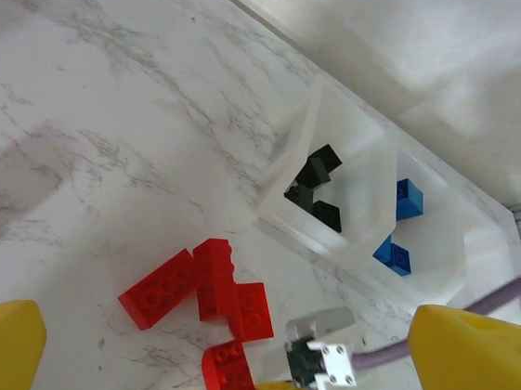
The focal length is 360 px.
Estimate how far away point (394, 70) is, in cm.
59.1
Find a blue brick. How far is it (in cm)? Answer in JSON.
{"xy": [410, 198], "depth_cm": 43.2}
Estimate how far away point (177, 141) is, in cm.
36.9
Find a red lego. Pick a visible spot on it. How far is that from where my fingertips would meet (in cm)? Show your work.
Where the fingertips would meet: pixel (226, 321), depth ≈ 9.5 cm
Red lego: pixel (175, 279), depth ≈ 28.6 cm
Forward = object depth − fingertip depth = 28.6 − 9.5 = 19.1 cm
Right of the fingertips ≈ -3.8 cm
Down from the fingertips ≈ 2.7 cm
Straight-line distance = √(forward² + right² + down²) = √(19.1² + (-3.8)² + 2.7²) = 19.7 cm
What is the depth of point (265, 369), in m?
0.319
